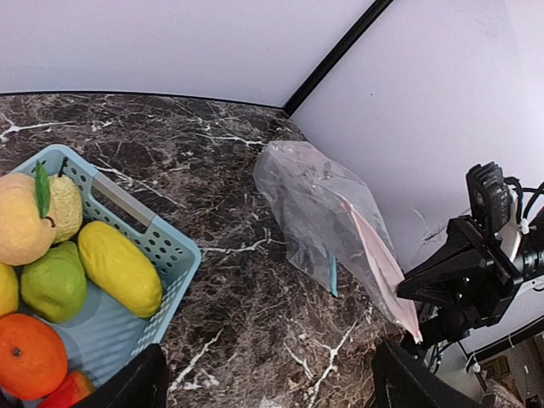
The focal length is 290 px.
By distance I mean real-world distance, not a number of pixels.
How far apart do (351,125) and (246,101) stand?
0.323m

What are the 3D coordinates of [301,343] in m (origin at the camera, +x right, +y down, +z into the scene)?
(0.054, 0.205, 0.396)

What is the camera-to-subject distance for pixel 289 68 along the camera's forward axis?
2.575ft

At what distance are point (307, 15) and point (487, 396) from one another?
1136 mm

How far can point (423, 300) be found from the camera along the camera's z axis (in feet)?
0.751

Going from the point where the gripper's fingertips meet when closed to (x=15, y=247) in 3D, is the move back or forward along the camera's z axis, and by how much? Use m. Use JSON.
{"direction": "forward", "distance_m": 0.072}

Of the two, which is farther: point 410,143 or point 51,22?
point 410,143

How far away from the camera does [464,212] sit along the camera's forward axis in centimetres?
66.1

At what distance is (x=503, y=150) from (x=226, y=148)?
0.692 m

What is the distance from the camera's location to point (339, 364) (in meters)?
0.410

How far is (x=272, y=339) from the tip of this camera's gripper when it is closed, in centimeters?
31.2

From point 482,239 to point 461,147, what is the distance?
564mm

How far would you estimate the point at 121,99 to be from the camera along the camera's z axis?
48.4 centimetres

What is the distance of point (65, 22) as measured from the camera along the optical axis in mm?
326

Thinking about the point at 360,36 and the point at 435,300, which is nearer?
the point at 435,300

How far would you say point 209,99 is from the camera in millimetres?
694

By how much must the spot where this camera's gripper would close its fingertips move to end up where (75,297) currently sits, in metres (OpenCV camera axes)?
(-0.171, 0.027, 0.120)

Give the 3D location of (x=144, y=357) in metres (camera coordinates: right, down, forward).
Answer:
(-0.039, 0.049, 0.079)

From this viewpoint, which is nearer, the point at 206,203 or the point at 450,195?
the point at 206,203

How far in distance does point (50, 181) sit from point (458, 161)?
84.3 cm

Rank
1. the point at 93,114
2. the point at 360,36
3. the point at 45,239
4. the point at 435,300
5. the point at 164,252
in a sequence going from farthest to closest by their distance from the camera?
the point at 360,36
the point at 93,114
the point at 164,252
the point at 435,300
the point at 45,239

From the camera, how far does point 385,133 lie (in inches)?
30.56

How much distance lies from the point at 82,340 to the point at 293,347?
0.282 m

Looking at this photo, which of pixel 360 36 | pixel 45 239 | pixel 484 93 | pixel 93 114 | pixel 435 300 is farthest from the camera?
pixel 360 36

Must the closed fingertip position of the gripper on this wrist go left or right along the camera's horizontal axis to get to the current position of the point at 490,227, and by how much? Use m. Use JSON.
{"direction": "right", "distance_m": 0.176}

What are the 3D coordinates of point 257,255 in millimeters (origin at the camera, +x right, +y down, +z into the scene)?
(-11, 80, 459)

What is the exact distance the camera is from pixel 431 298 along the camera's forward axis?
8.94 inches
